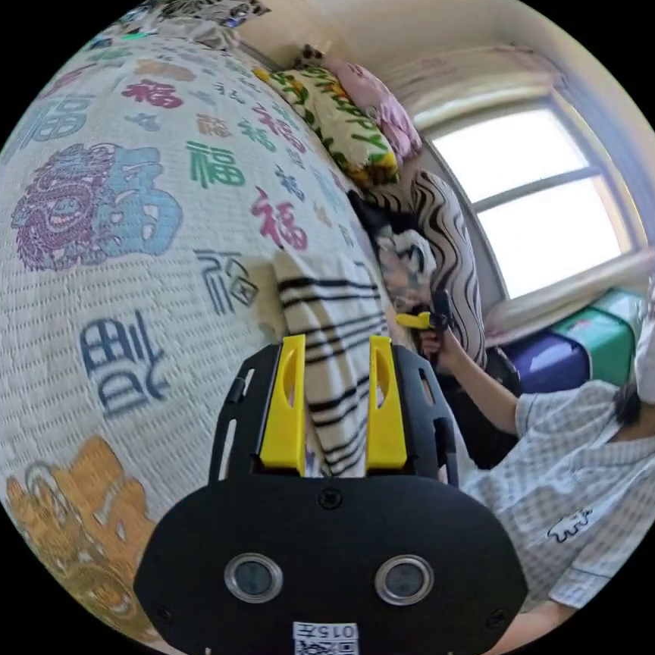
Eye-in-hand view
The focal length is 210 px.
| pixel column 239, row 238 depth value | 21 centimetres |
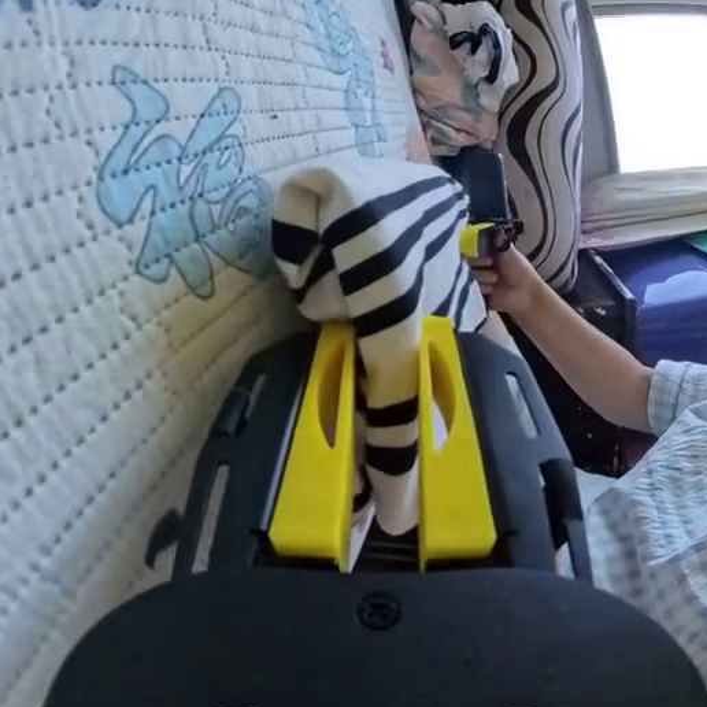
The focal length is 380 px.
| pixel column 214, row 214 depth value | 12 centimetres |
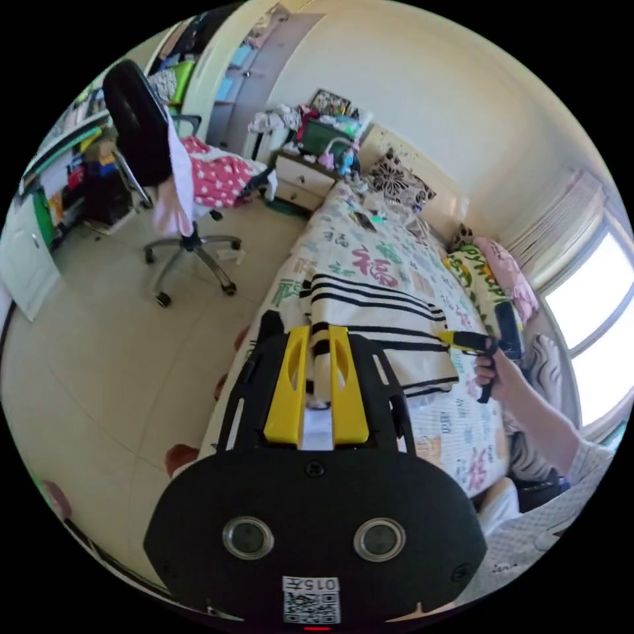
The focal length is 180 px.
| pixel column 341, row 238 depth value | 65 centimetres |
